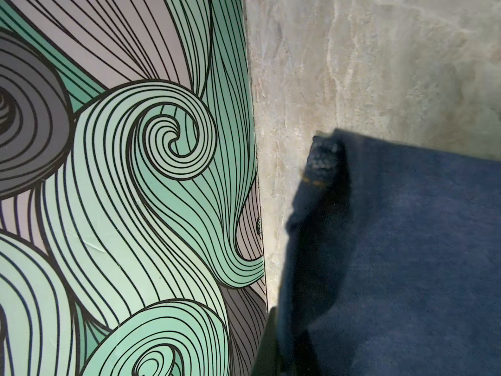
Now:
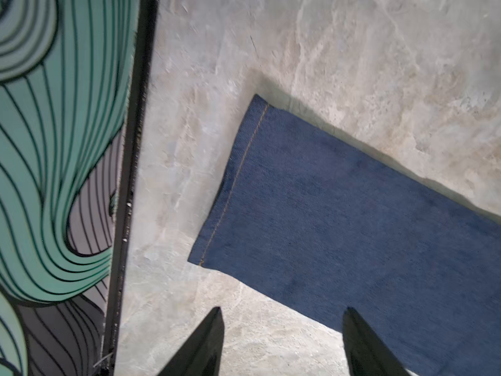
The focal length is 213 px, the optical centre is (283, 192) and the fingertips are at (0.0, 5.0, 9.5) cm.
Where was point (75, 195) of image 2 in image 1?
[237, 223]
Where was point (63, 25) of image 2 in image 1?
[218, 135]
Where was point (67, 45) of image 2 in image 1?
[221, 144]
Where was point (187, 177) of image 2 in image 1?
[284, 202]
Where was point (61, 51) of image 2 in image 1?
[220, 148]
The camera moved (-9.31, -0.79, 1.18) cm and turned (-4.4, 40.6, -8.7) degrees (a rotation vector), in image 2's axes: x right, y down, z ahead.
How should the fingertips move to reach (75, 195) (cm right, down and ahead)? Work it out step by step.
In image 1: (237, 223)
Lens distortion: small
Corrected for the turn = (237, 223) rotated by (4.4, -40.6, 8.7) degrees = (-2, 191)
Disparity in x = -2 - 75 = -77 px
Pixels from centre = -2 - 283 = -285 px
Depth = (focal length × move right - pixels from centre × move ahead) / disparity = (213 × (-9.31) - (-285) × 1.18) / (-77) = (-1983.03 - (-336.3)) / (-77) = -1646.73 / (-77) = 21.4 cm
Right of the camera = (x - centre x) × depth / focal length = (75 - 283) × 21.4 / 213 = -20.9 cm
Down from the camera = (y - centre y) × depth / focal length = (195 - 192) × 21.4 / 213 = 0.3 cm
Offset = (right, down, depth) - fingertips = (-20.9, 0.3, 21.4) - (0.0, 5.0, 9.5) = (-20.9, -4.7, 11.9) cm
Would closing now pinch that exact spot? no
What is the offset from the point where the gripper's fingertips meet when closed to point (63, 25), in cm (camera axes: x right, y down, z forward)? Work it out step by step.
In image 1: (218, 135)
Lens distortion: small
Corrected for the turn = (218, 135) rotated by (4.4, -40.6, 8.7) degrees = (-35, 30)
Disparity in x = -35 - 63 = -98 px
Pixels from centre = -35 - 283 = -318 px
Depth = (focal length × move right - pixels from centre × move ahead) / disparity = (213 × (-9.31) - (-318) × 1.18) / (-98) = (-1983.03 - (-375.24)) / (-98) = -1607.79 / (-98) = 16.4 cm
Right of the camera ≈ -17.0 cm
Down from the camera ≈ -12.2 cm
Offset = (right, down, depth) - fingertips = (-17.0, -12.2, 16.4) - (0.0, 5.0, 9.5) = (-17.0, -17.2, 6.9) cm
Would closing now pinch that exact spot? no
